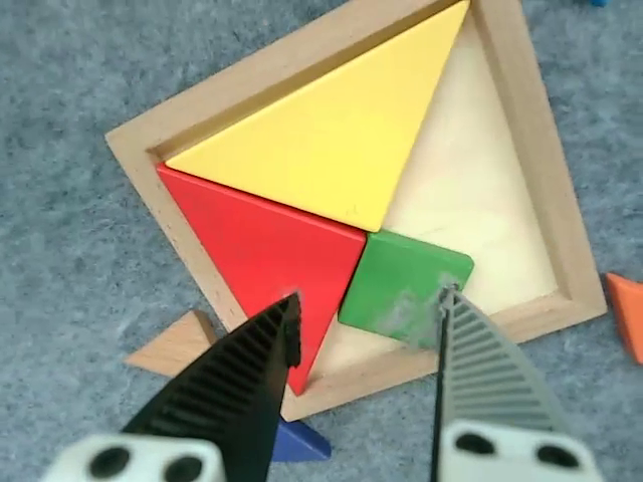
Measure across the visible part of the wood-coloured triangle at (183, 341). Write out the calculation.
True span ≈ 3.0 cm
Endpoints: (145, 370), (210, 321)
Apparent span = sqrt((210 - 145)^2 + (370 - 321)^2) = 81 px
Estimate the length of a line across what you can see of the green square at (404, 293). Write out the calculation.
True span ≈ 3.6 cm
Endpoints: (390, 337), (421, 241)
Apparent span = sqrt((421 - 390)^2 + (337 - 241)^2) = 101 px
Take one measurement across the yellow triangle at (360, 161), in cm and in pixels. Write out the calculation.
True span ≈ 4.4 cm
Endpoints: (315, 79), (387, 211)
Apparent span = sqrt((387 - 315)^2 + (211 - 79)^2) = 150 px
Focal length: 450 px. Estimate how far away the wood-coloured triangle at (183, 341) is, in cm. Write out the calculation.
Depth = focal length * true span / apparent span = 450 * 3.0 / 81 = 16.7 cm
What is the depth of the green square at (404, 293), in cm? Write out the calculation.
Depth = focal length * true span / apparent span = 450 * 3.6 / 101 = 16.0 cm
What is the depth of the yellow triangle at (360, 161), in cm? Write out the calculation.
Depth = focal length * true span / apparent span = 450 * 4.4 / 150 = 13.2 cm
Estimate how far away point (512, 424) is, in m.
0.08
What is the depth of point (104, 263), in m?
0.16
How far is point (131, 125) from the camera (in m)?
0.14
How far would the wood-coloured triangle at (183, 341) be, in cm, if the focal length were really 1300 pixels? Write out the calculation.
Depth = focal length * true span / apparent span = 1300 * 3.0 / 81 = 48.1 cm
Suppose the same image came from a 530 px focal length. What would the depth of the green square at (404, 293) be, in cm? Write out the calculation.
Depth = focal length * true span / apparent span = 530 * 3.6 / 101 = 18.9 cm
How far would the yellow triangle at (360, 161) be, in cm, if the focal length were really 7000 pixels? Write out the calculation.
Depth = focal length * true span / apparent span = 7000 * 4.4 / 150 = 205.3 cm
